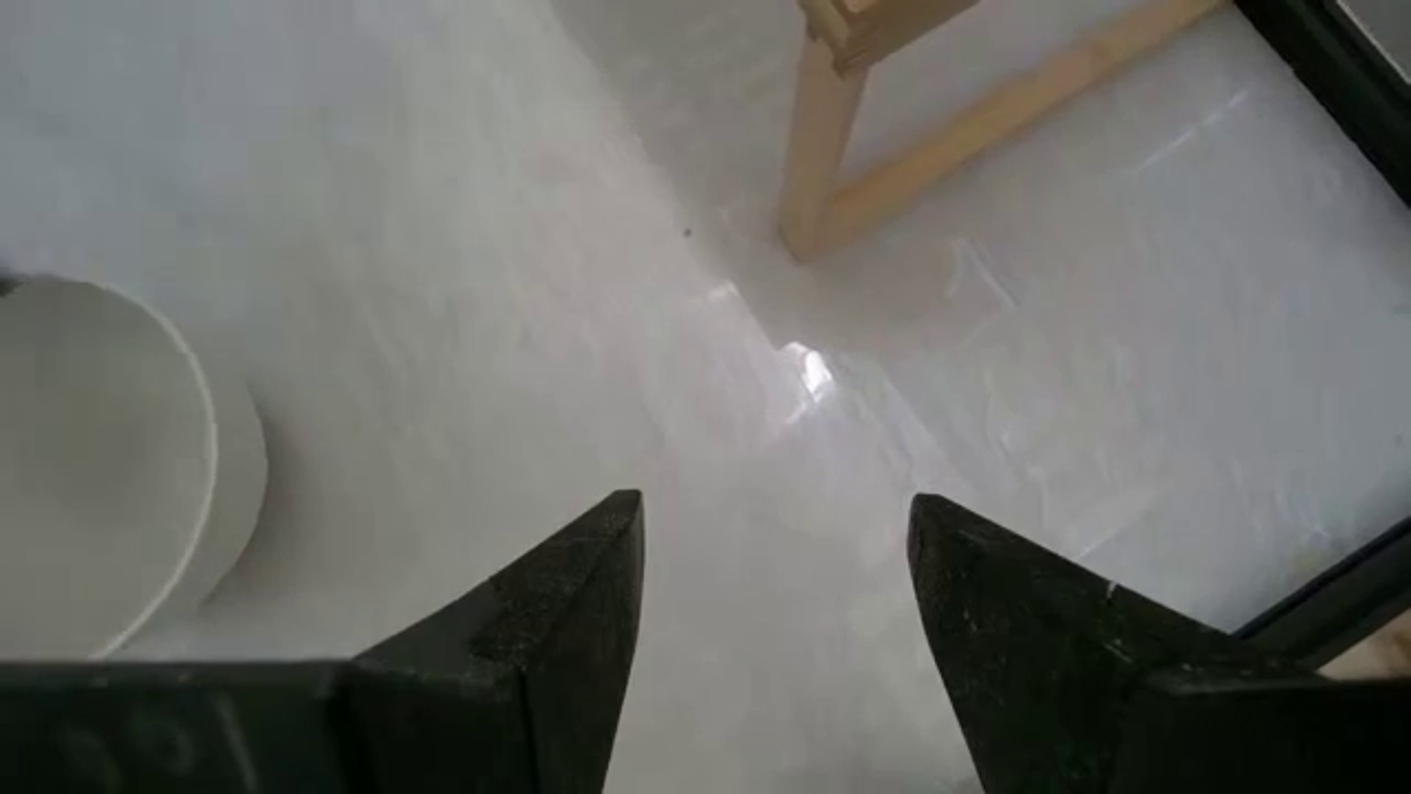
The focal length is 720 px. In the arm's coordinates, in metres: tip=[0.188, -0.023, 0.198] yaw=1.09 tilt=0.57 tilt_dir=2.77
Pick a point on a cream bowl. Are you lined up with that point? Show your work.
Cream bowl: pixel (100, 497)
Spot straight below the gripper: (771, 543)
Gap right in the picture ≈ -0.305 m
Gap up in the picture ≈ 0.019 m
Picture right, in the arm's axes = (cos(yaw), sin(yaw)) = (cos(1.09), sin(1.09)) = (0.462, 0.887)
Picture up, in the arm's axes = (-sin(yaw), cos(yaw)) = (-0.887, 0.462)
Move = gap right × picture right + gap up × picture up = -0.305 × (0.462, 0.887) + 0.019 × (-0.887, 0.462) = (-0.158, -0.262) m
New position = tip + move = (0.188, -0.023) + (-0.158, -0.262) = (0.030, -0.285) m
Length of the move = √((-0.158)² + (-0.262)²) = 0.306 m
Lined up (within 0.02 m)? 0.306 ≥ 0.02, so no
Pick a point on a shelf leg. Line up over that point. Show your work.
Shelf leg: pixel (827, 133)
Spot straight below the gripper: (771, 543)
Gap right in the picture ≈ 0.019 m
Gap up in the picture ≈ 0.132 m
Picture right, in the arm's axes = (cos(yaw), sin(yaw)) = (cos(1.09), sin(1.09)) = (0.462, 0.887)
Picture up, in the arm's axes = (-sin(yaw), cos(yaw)) = (-0.887, 0.462)
Move = gap right × picture right + gap up × picture up = 0.019 × (0.462, 0.887) + 0.132 × (-0.887, 0.462) = (-0.108, 0.078) m
New position = tip + move = (0.188, -0.023) + (-0.108, 0.078) = (0.080, 0.055) m
Length of the move = √((-0.108)² + 0.078²) = 0.133 m
Lined up already (within 0.02 m)? 0.133 ≥ 0.02, so no
